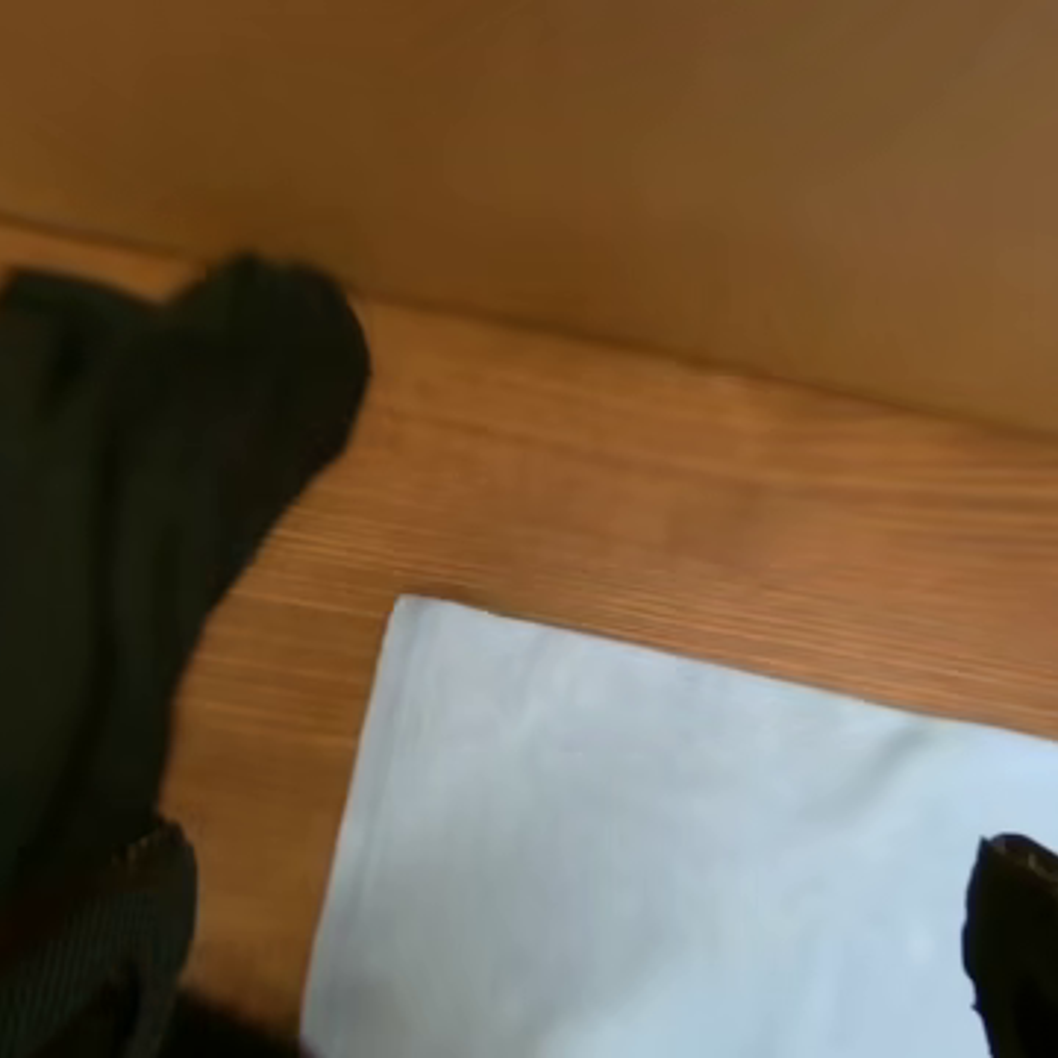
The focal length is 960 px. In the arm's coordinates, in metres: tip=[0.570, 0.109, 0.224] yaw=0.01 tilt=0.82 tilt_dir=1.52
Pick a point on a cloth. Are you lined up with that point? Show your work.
Cloth: at (662, 836)
Going straight down, the gripper lands at: (533, 883)
Error right in the picture ≈ 0.042 m
Error up in the picture ≈ 0.016 m
Picture right, in the arm's axes = (cos(yaw), sin(yaw)) = (cos(0.01), sin(0.01)) = (1.000, 0.010)
Picture up, in the arm's axes = (-sin(yaw), cos(yaw)) = (-0.010, 1.000)
Move = error right × picture right + error up × picture up = 0.042 × (1.000, 0.010) + 0.016 × (-0.010, 1.000) = (0.042, 0.016) m
Target = tip + move = (0.570, 0.109) + (0.042, 0.016) = (0.612, 0.125) m
Length of the move = √(0.042² + 0.016²) = 0.045 m
Lined up (within 0.02 m)? 0.045 ≥ 0.02, so no
